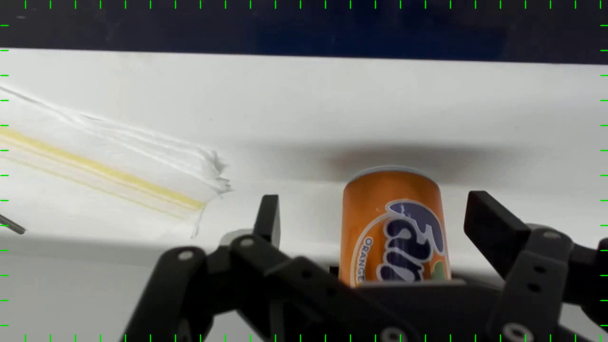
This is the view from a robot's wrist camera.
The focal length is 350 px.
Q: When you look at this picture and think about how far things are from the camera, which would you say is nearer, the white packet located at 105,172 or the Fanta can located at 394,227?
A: the Fanta can
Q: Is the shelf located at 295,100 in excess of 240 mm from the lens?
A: no
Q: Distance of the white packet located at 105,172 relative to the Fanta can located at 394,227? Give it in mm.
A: about 184 mm
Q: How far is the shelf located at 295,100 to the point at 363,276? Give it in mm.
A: about 89 mm
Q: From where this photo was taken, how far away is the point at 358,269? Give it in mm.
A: about 169 mm
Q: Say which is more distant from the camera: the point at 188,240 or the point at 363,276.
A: the point at 188,240
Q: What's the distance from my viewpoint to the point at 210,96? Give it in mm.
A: about 156 mm
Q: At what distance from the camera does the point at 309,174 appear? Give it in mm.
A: about 205 mm
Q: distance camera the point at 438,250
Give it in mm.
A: about 169 mm
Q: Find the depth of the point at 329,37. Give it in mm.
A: about 138 mm
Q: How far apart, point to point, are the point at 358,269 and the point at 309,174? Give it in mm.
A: about 63 mm
